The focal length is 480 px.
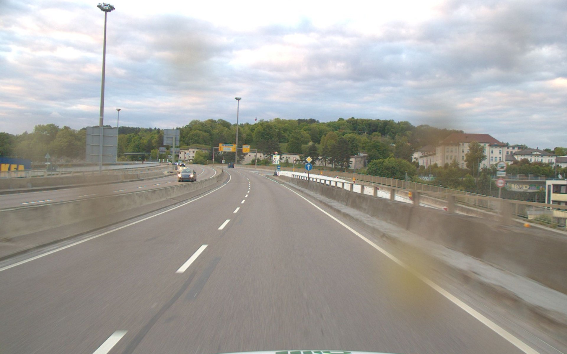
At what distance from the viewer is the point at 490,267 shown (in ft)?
23.2

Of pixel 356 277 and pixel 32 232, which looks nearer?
pixel 356 277

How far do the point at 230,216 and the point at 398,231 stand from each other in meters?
7.49

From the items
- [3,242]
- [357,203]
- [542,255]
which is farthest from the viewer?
[357,203]

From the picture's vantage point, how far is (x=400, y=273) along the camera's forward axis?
7530 millimetres

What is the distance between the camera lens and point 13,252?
8.68m

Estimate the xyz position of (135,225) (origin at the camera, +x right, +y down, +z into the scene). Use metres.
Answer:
(-4.50, 1.44, 14.11)

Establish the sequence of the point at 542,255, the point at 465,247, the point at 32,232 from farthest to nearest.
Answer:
the point at 32,232
the point at 465,247
the point at 542,255

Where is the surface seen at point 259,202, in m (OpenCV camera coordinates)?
(-1.53, 1.46, 25.28)

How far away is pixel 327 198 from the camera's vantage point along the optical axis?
84.1 ft

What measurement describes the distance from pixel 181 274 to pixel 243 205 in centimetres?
1589

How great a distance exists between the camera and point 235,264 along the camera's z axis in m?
8.11

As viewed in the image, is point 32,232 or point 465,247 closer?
point 465,247

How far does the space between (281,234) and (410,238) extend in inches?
134

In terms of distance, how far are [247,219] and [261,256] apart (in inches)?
283

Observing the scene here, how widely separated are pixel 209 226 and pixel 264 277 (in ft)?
23.4

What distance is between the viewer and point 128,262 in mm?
8215

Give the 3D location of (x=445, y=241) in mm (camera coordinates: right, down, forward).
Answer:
(3158, 1283, 9586)

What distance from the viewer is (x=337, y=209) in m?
19.9

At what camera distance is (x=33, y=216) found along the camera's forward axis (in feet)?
35.8

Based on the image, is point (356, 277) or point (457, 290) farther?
point (356, 277)

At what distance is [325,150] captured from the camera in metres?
40.0

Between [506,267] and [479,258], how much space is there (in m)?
0.76
